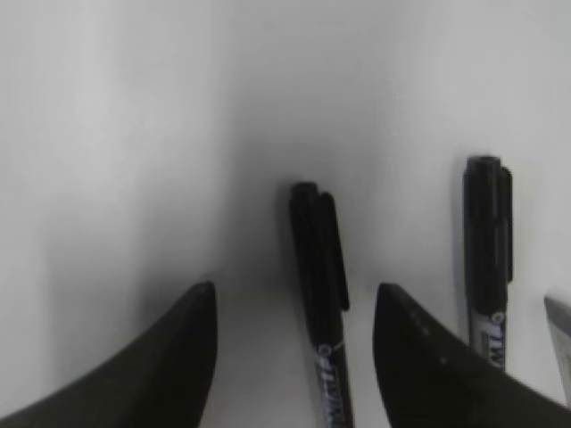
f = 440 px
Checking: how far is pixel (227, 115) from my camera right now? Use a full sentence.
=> From the look of it, pixel (227, 115) is 0.116 m from the camera.
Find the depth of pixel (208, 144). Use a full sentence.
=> Along the camera's viewing axis, pixel (208, 144) is 0.117 m out.
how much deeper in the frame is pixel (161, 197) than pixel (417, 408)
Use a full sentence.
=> Subtracting the depth of pixel (417, 408) from that of pixel (161, 197) gives 0.031 m.
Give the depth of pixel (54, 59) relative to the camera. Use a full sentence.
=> Pixel (54, 59) has a depth from the camera of 0.105 m.
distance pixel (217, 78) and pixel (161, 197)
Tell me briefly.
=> Straight-line distance, pixel (217, 78) to pixel (161, 197): 0.035 m.
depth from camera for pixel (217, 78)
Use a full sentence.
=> From the viewpoint of this photo, pixel (217, 78) is 0.113 m away.
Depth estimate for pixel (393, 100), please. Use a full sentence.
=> The depth of pixel (393, 100) is 0.122 m.
